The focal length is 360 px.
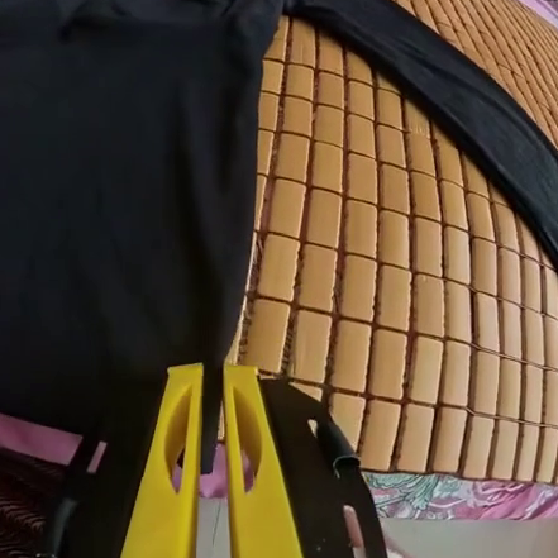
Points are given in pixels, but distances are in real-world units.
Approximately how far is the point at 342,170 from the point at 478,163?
120mm

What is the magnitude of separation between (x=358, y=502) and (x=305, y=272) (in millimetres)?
137

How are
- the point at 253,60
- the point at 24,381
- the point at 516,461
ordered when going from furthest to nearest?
the point at 253,60, the point at 516,461, the point at 24,381

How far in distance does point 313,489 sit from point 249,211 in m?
0.155

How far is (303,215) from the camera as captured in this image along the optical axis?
0.206m

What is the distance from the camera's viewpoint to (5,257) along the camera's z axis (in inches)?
6.53

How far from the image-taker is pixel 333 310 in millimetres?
189

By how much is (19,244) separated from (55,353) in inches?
2.79

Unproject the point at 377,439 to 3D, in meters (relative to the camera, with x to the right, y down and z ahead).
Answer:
(0.054, 0.080, 0.170)

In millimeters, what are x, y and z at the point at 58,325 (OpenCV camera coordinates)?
(-112, 20, 158)

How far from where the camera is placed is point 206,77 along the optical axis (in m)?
0.229

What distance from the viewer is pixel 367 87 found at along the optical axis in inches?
10.27

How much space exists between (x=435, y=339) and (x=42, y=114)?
292 millimetres

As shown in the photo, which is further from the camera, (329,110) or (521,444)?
(329,110)

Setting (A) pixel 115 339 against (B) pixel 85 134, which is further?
(B) pixel 85 134

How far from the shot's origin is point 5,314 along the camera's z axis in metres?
0.155

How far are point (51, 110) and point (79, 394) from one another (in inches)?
7.78

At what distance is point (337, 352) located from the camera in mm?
182

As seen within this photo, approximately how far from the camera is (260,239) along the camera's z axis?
0.196 m

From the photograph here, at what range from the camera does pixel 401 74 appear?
0.869ft

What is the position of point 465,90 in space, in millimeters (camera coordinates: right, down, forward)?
(168, -173, 285)

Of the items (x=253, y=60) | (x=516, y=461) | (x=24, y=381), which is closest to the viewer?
(x=24, y=381)

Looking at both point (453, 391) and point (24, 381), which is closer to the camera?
point (24, 381)
